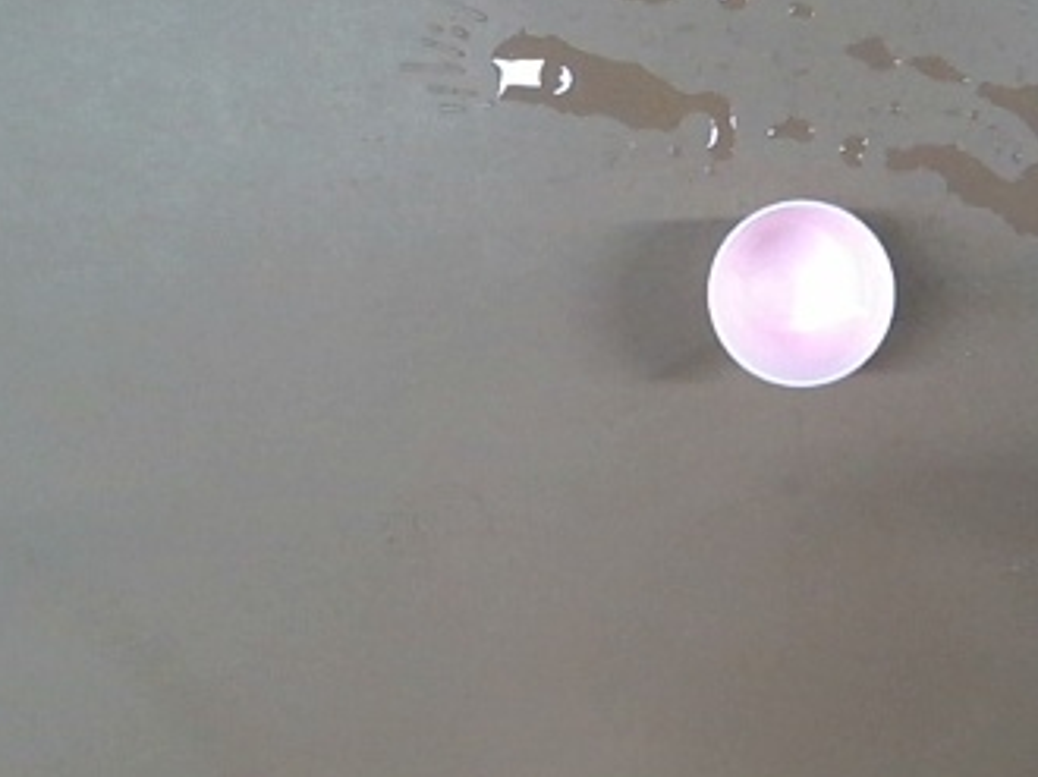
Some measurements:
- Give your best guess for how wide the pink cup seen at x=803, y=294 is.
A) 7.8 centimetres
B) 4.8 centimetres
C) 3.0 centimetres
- A
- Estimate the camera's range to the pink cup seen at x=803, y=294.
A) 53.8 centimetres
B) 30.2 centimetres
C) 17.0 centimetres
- A
